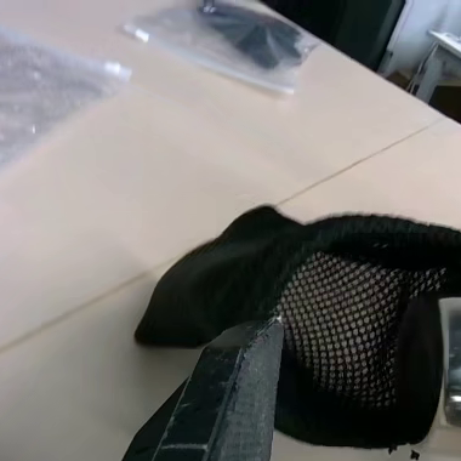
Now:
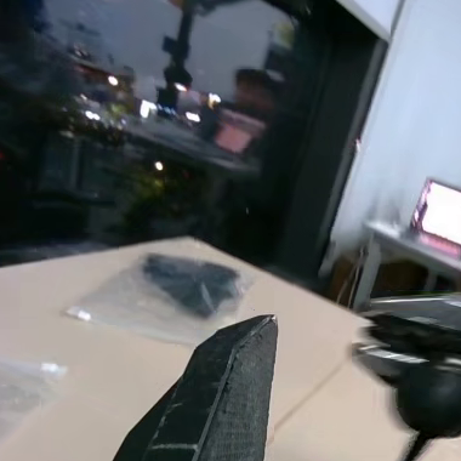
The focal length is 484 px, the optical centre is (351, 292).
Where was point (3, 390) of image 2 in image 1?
[67, 76]
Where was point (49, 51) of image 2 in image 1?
out of view
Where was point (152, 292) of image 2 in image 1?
[207, 29]
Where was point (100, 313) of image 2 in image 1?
[158, 36]
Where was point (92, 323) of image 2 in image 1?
[151, 44]
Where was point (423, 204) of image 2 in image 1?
out of view
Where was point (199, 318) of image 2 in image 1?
[260, 66]
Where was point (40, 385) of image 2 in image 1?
[105, 83]
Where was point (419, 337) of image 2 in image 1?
moved
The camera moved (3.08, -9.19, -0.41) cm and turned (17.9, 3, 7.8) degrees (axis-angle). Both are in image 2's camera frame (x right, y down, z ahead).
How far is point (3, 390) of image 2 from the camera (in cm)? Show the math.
In image 1: (67, 76)
Lens distortion: too large to triangulate
Depth by eye ≈ 37.2 cm
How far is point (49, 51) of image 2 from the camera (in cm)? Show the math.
In image 1: out of view, so can't triangulate
Depth by eye ≈ 104.0 cm
